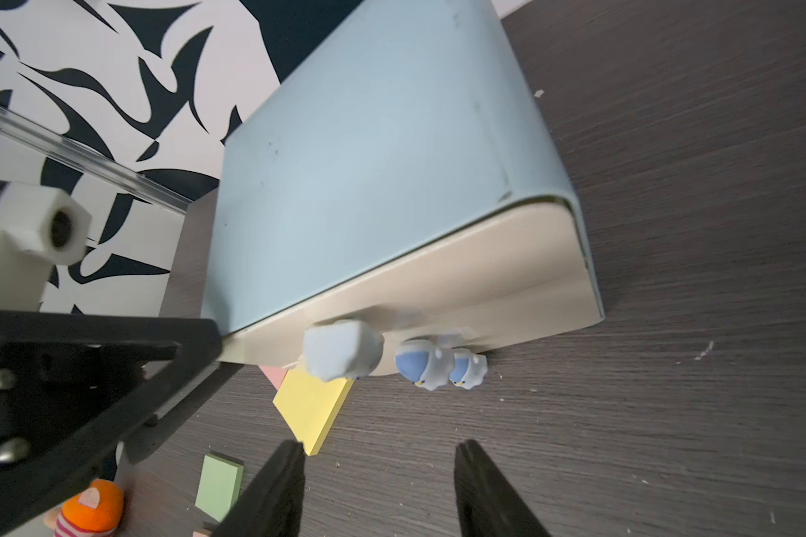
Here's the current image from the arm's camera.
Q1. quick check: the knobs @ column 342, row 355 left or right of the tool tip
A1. left

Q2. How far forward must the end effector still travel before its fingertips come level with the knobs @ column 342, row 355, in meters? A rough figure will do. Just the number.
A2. 0.03

